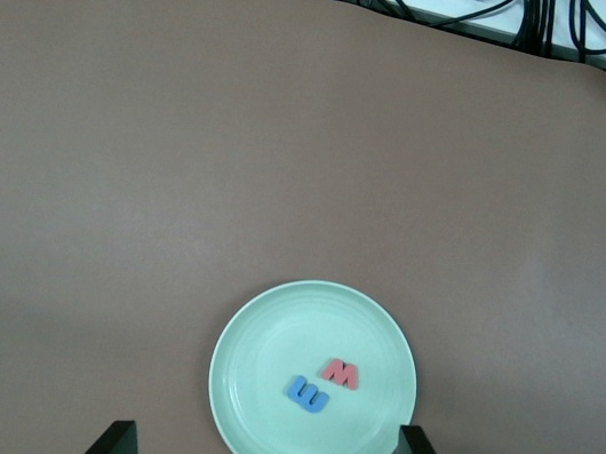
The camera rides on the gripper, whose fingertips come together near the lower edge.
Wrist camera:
What is the distance that the fingertips are from the green plate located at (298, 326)? A rough figure will do. -> Approximately 11 inches.
